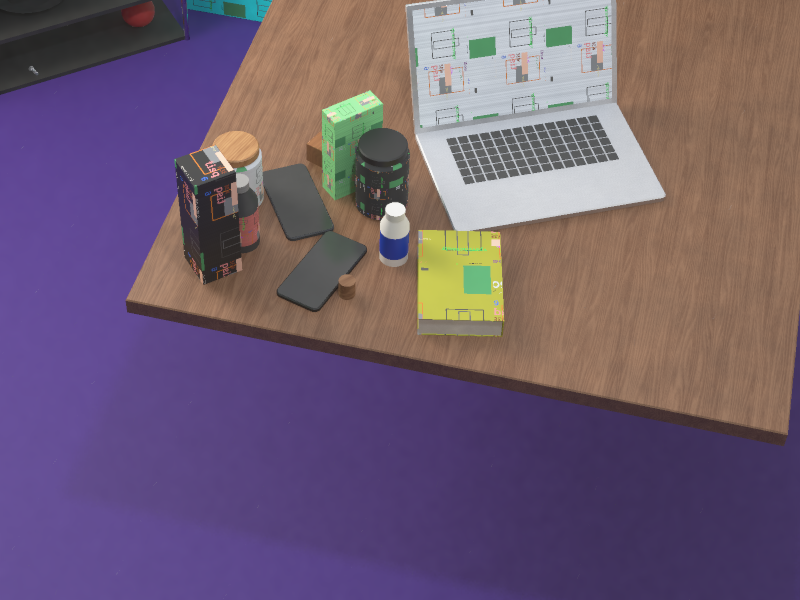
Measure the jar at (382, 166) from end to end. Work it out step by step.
Real size ~ 14.4 cm
Edges: (380, 219), (384, 128)
Size in pixels = sqrt((384 - 380)**2 + (219 - 128)**2) = 91 px
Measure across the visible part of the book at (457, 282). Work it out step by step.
Real size ~ 12.6 cm
Edges: (418, 282), (502, 284)
Size in pixels = sqrt((502 - 418)**2 + (284 - 282)**2) = 84 px
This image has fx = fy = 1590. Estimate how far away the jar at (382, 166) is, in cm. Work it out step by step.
Distance = focal length * real size / size in pixels = 1590 * 14.4 / 91 = 251.6 cm
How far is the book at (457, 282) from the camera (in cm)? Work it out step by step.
Distance = focal length * real size / size in pixels = 1590 * 12.6 / 84 = 238.5 cm
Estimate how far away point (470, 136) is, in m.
2.62
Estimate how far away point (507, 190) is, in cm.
254.0
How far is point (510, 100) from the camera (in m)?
2.64
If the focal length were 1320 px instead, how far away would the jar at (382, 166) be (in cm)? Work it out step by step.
Distance = focal length * real size / size in pixels = 1320 * 14.4 / 91 = 208.9 cm
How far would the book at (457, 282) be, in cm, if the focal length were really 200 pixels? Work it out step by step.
Distance = focal length * real size / size in pixels = 200 * 12.6 / 84 = 30.0 cm
